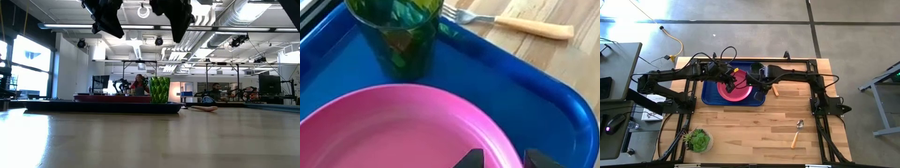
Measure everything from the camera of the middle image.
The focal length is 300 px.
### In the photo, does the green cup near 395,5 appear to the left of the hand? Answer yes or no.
yes

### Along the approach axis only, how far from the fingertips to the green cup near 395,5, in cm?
roughly 25.9 cm

